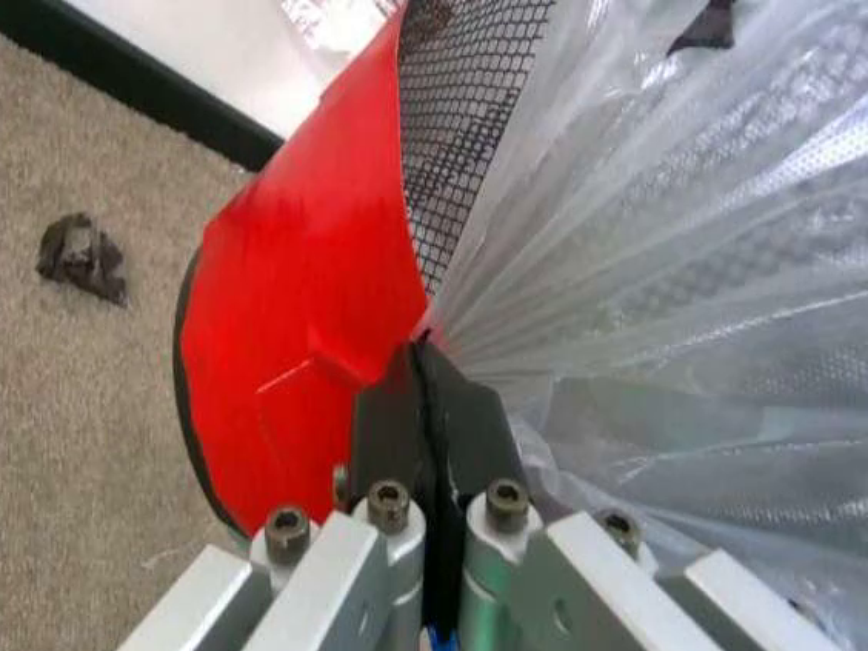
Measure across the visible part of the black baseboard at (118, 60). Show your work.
Physical span ≈ 4.6 cm
Edge pixels: (102, 89), (128, 44)
Span in pixels = √((128 - 102)² + (89 - 44)²) = 52 px
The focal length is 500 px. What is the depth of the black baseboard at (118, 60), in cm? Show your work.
Distance from the camera = focal length · physical span / span in pixels = 500 · 4.6 / 52 = 44.2 cm
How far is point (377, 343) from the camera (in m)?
0.162
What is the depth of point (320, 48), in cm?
40.5
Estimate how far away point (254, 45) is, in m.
0.466
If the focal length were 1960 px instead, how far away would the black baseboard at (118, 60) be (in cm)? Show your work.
Distance from the camera = focal length · physical span / span in pixels = 1960 · 4.6 / 52 = 173.4 cm
